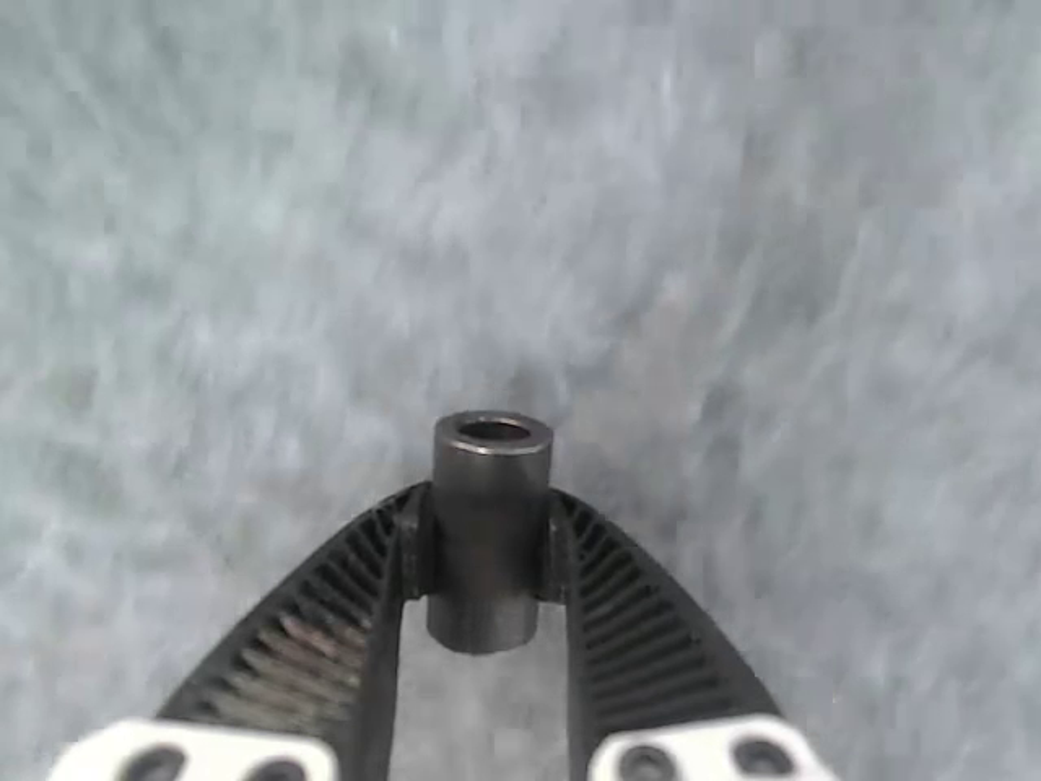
[INFO] the dark sleeve at (x=488, y=527) observed depth (cm): 11
[INFO] the dark sleeve at (x=488, y=527) length (cm): 4
